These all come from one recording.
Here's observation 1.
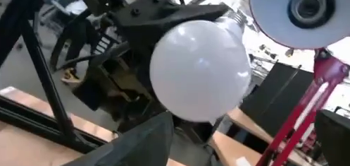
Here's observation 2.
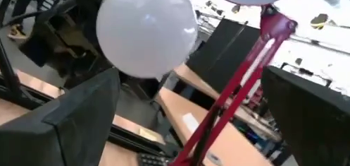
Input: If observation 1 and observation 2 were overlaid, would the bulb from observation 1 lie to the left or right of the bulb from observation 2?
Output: right
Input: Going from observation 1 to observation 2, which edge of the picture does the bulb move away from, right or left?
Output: right
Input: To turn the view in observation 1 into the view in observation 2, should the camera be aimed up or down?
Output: down
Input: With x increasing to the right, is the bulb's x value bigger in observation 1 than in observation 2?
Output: yes
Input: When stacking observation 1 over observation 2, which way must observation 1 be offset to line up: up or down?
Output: up
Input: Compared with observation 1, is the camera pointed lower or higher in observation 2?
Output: lower
